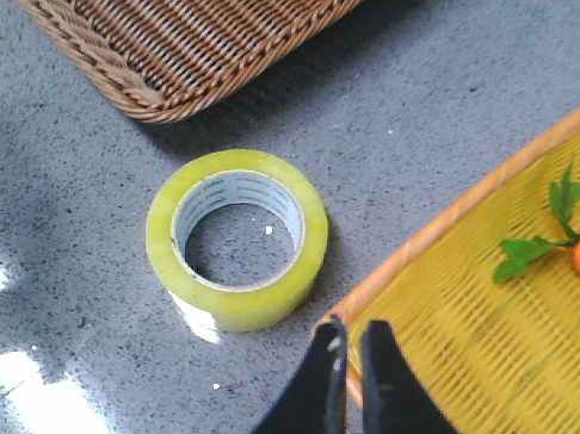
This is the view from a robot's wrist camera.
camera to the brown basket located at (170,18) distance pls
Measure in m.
0.452 metres or so.

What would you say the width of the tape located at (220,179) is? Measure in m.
It's about 0.111 metres across.

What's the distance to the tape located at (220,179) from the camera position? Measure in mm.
I'd estimate 378 millimetres.

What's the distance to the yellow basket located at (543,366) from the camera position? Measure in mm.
Maybe 393 millimetres.

